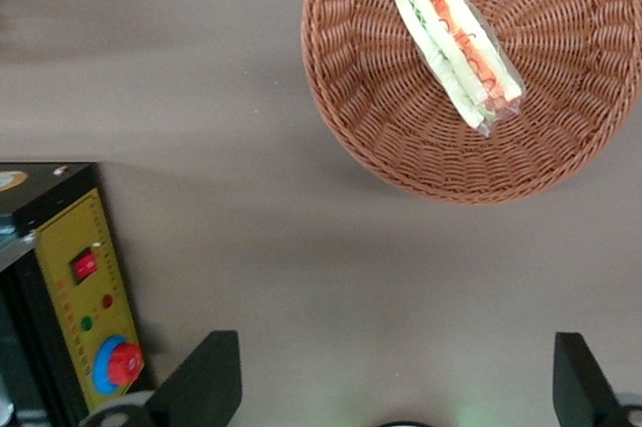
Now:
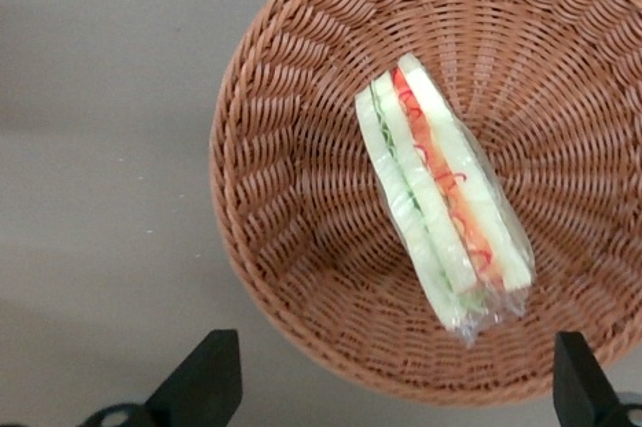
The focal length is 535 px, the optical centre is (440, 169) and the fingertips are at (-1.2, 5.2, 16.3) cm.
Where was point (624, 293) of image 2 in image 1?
[593, 114]
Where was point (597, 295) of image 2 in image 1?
[575, 120]
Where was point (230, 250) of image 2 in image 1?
[321, 109]
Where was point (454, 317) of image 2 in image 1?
[476, 120]
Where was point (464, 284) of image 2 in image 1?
[480, 98]
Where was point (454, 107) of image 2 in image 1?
out of view
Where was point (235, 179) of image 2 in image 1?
[320, 58]
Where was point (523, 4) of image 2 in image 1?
out of view
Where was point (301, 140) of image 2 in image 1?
[358, 31]
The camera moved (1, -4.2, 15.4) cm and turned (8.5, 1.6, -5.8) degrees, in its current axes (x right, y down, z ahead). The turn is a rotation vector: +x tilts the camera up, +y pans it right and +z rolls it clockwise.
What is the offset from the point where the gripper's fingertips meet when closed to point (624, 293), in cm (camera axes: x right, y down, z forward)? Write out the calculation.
Same point in image 1: (593, 114)
Lens distortion: small
Without the rotation = (593, 114) rotated by (-8.5, -1.6, 5.8) degrees = (577, 208)
Parallax in y = 208 - 293 = -85 px
Pixels from centre = 208 - 169 = 39 px
Depth = (focal length × move down - pixels from centre × move ahead) / parallax = (535 × (-4.2) - 39 × 15.4) / (-85) = (-2247 - 600.6) / (-85) = -2847.6 / (-85) = 33.5 cm
Right of the camera = (x - centre x) × depth / focal length = (624 - 440) × 33.5 / 535 = 11.5 cm
Down from the camera = (y - centre y) × depth / focal length = (293 - 169) × 33.5 / 535 = 7.8 cm
From the fingertips = (right, down, depth) - fingertips = (11.5, 7.8, 33.5) - (-1.2, 5.2, 16.3) = (12.7, 2.6, 17.2) cm
If I closed now, would that point be between the fingertips? no
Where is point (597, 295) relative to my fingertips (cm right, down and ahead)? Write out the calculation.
Same point in image 1: (575, 120)
Lens distortion: small
Without the rotation = (575, 120) rotated by (-8.5, -1.6, 5.8) degrees = (559, 213)
Parallax in y = 213 - 295 = -82 px
Pixels from centre = 213 - 169 = 44 px
Depth = (focal length × move down - pixels from centre × move ahead) / parallax = (535 × (-4.2) - 44 × 15.4) / (-82) = (-2247 - 677.6) / (-82) = -2924.6 / (-82) = 35.7 cm
Right of the camera = (x - centre x) × depth / focal length = (597 - 440) × 35.7 / 535 = 10.5 cm
Down from the camera = (y - centre y) × depth / focal length = (295 - 169) × 35.7 / 535 = 8.4 cm
From the fingertips = (right, down, depth) - fingertips = (10.5, 8.4, 35.7) - (-1.2, 5.2, 16.3) = (11.7, 3.2, 19.4) cm
If I closed now, would that point be between the fingertips? no
